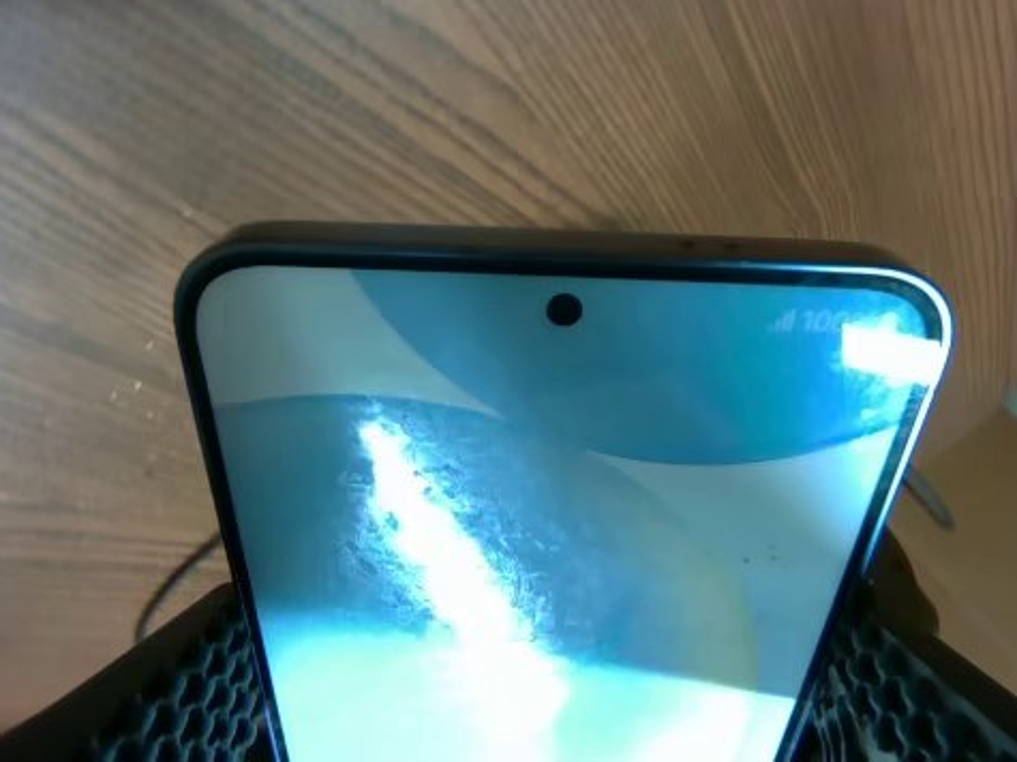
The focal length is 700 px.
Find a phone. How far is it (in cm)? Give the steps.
Location: (557, 433)
Opposite edges: (215, 493), (893, 493)
Apparent size = 893 - 215 = 678 px
True size ≈ 7.3 cm
Distance from the camera = focal length * true size / apparent size = 700 * 7.3 / 678 = 7.5 cm
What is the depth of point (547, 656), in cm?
8.7
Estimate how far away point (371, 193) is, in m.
0.29
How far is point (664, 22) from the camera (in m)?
0.29
